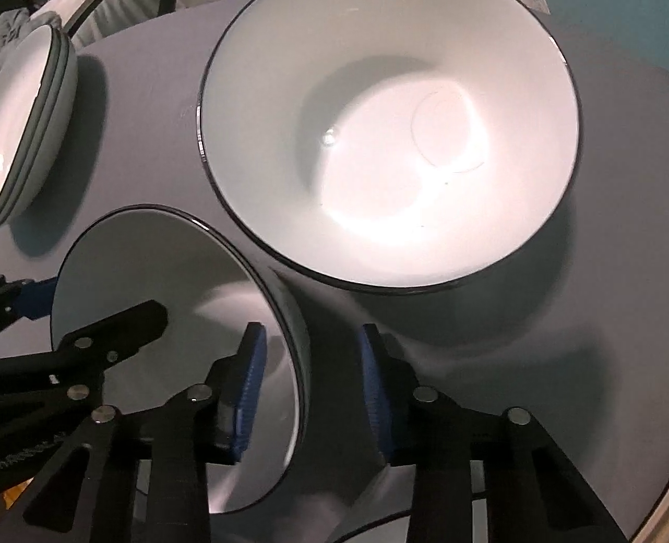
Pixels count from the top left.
### From the camera's viewpoint, is the spot at <135, 253> closer in than the spot at <152, 89>? (Y/N)
Y.

### Say which is nearer to the lens: the spot at <270, 238> or the spot at <576, 265>.
The spot at <270, 238>.

### whether the spot at <469, 426> is farther from the viewer than the spot at <333, 528>
(Y/N)
N.

### quick q: the spot at <567, 243> under 50 millimetres from the cam? (Y/N)
N.

